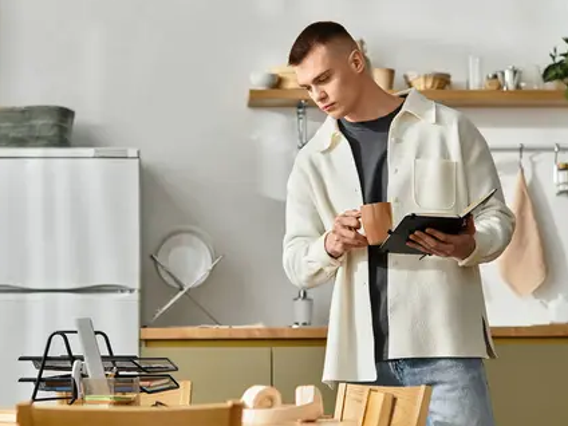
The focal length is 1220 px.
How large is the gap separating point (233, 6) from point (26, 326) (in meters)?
1.81

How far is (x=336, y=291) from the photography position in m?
3.26

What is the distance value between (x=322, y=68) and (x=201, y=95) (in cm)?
245

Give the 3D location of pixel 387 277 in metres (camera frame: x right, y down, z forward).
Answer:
(0.27, 0.17, 3.18)

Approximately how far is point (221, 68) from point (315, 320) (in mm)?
1255

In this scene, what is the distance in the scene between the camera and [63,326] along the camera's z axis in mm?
5112

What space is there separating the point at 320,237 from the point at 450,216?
0.44 m

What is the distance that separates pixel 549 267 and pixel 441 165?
2640mm

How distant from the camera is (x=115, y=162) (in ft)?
17.0

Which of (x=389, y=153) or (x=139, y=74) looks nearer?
(x=389, y=153)

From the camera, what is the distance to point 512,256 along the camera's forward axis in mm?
5654

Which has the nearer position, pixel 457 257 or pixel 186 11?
pixel 457 257

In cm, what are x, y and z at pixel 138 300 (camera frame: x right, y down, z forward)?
(-61, 37, 512)

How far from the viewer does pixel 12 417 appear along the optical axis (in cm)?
241

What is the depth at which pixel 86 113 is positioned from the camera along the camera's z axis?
568 cm

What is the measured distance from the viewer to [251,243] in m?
5.67

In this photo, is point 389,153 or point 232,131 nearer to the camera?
point 389,153

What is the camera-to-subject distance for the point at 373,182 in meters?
3.30

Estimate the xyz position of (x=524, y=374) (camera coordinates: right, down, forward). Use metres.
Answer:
(0.99, 0.67, 5.07)

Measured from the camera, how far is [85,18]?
5725 millimetres

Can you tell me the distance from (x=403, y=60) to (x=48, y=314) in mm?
2041
